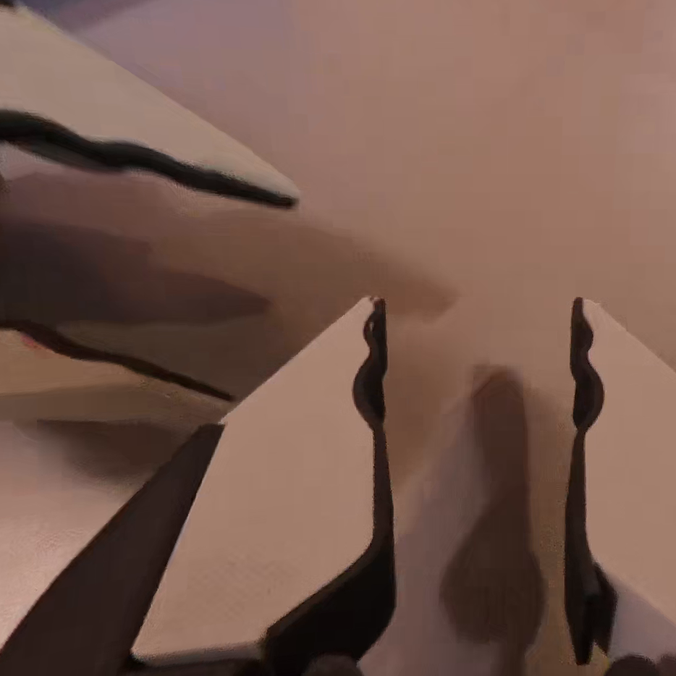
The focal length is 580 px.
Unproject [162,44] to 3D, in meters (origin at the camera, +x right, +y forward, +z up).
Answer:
(-0.069, 0.285, 0.127)

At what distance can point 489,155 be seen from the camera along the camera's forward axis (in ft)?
0.730

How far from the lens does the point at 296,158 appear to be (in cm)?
24.0

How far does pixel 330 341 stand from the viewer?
0.118m

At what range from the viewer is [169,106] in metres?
0.147

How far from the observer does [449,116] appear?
236 mm

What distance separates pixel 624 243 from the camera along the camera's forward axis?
0.628 ft

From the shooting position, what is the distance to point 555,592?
0.482 ft

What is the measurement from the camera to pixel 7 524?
19.3cm

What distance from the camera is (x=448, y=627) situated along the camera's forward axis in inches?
5.90
